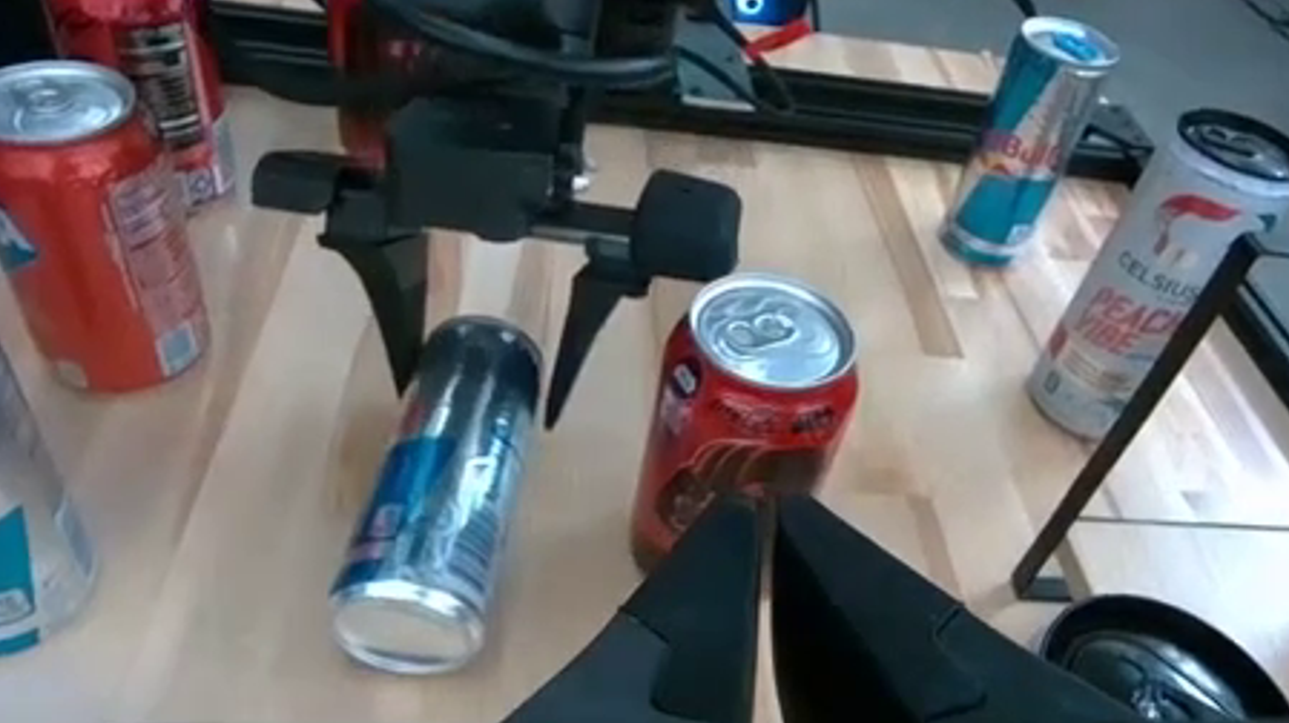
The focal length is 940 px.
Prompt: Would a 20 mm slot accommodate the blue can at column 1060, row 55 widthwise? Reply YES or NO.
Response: NO.

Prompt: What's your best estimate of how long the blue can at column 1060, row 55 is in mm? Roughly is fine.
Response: About 139 mm.

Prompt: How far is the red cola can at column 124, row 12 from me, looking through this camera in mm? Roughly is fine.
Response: About 403 mm.

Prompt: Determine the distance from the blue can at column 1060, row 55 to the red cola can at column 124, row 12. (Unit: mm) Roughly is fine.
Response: About 441 mm.

